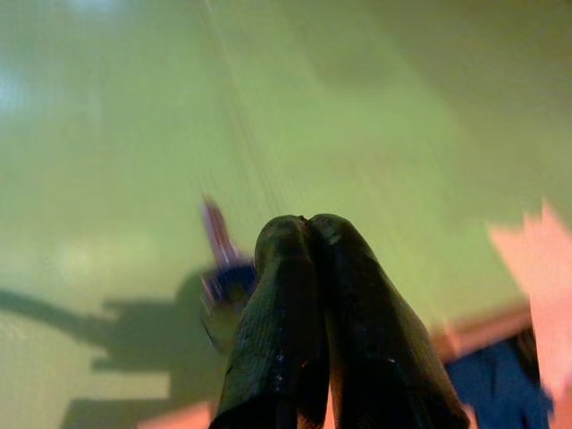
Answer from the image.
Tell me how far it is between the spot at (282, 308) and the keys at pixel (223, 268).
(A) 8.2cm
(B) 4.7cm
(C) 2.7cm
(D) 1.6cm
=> (A) 8.2cm
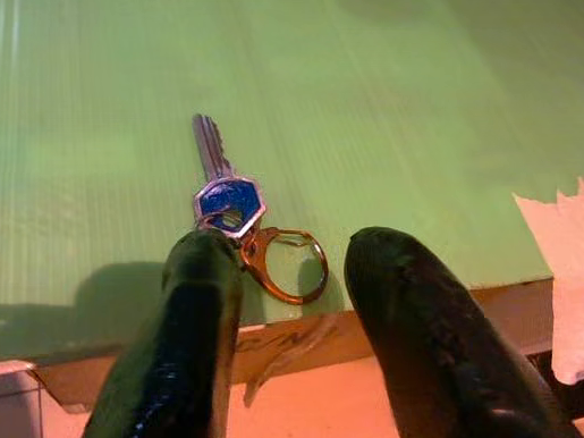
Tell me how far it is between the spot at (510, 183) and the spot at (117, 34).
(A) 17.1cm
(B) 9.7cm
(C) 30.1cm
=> (A) 17.1cm
